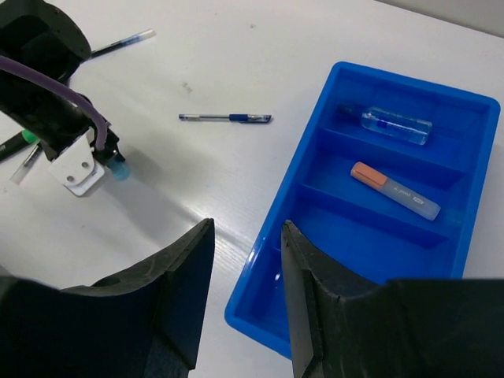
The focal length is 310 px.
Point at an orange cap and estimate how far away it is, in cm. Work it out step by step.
Position in the image: (363, 172)
Edges: (352, 167), (383, 184)
Apparent size = sqrt((383 - 352)^2 + (184 - 167)^2) = 35 px
Actual size: about 4.5 cm
Depth = focal length * actual size / apparent size = 310 * 4.5 / 35 = 39.9 cm
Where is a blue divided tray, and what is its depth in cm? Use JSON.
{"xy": [372, 234], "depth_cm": 39.4}
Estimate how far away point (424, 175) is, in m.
0.388
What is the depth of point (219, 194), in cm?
44.5
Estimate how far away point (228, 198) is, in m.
0.441
